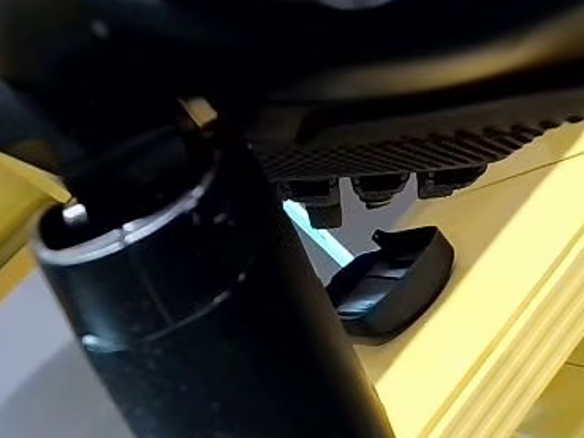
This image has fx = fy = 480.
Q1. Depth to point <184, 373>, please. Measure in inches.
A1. 2.4in

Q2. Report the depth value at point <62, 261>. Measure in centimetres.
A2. 6.0cm

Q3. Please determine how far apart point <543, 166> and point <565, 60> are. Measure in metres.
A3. 0.485m

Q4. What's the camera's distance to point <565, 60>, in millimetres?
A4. 58mm

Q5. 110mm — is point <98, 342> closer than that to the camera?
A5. Yes

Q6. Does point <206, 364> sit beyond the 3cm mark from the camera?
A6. Yes

